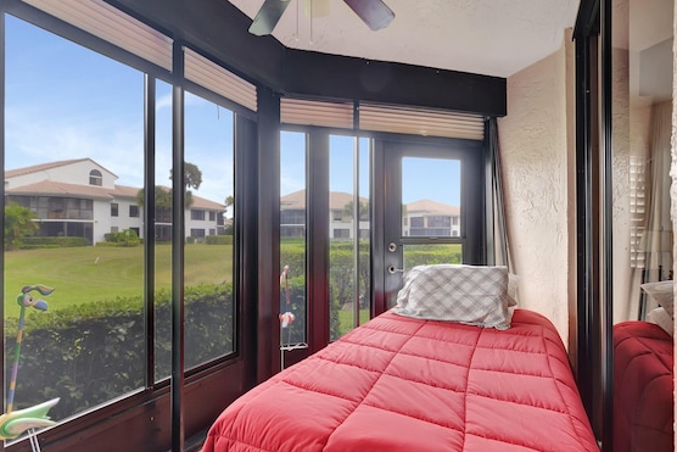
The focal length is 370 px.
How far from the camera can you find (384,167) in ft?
10.1

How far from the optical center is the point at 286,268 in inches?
104

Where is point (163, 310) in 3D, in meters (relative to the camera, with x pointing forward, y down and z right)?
(1.97, 0.47, -0.98)

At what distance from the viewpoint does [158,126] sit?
1946mm

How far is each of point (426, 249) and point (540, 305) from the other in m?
0.91

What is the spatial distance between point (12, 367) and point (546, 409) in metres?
1.83

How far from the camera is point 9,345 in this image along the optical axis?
1347mm

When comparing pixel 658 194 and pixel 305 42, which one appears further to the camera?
pixel 305 42

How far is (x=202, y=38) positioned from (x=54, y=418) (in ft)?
6.45

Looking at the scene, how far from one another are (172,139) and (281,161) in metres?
0.95

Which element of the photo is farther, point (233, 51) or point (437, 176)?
point (437, 176)

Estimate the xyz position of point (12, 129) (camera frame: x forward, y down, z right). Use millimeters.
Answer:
(1371, -374, -1270)

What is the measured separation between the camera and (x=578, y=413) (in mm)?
1158

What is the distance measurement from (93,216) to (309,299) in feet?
5.30

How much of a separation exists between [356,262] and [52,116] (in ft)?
7.10

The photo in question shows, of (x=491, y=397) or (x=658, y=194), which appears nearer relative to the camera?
(x=658, y=194)

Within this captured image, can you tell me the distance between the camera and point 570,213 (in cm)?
226

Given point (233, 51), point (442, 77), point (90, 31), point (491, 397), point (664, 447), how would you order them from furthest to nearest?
point (442, 77) > point (233, 51) > point (90, 31) > point (491, 397) > point (664, 447)

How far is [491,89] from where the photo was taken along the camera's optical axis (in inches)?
122

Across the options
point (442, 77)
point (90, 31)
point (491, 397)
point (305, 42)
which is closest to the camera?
point (491, 397)

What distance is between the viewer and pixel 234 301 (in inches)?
97.4

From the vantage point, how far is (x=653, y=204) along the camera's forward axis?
0.94m

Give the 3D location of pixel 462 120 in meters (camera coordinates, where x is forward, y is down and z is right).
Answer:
(3.15, -0.88, 1.02)
